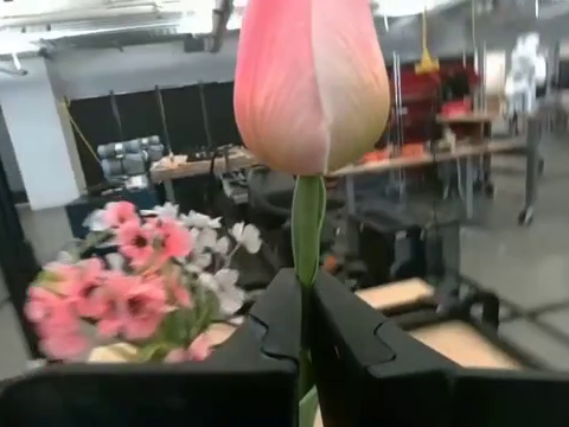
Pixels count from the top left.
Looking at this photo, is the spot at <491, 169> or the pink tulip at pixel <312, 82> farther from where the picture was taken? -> the spot at <491, 169>
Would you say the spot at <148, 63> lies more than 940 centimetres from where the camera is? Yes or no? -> no
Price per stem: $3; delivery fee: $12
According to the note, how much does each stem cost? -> $3
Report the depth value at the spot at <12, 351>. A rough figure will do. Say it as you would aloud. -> two hundred thirty-one centimetres
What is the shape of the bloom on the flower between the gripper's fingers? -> Egg-shaped, like a closed bud
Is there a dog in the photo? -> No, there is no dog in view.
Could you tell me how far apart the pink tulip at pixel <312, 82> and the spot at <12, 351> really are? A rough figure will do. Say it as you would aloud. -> two hundred ninety-five centimetres
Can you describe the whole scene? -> A black gripper holds a single pink tulip upright by its green stem. To the left is a bunch of pink and white flowers, and behind it is a cluttered workshop with workbenches, equipment and a grey floor.
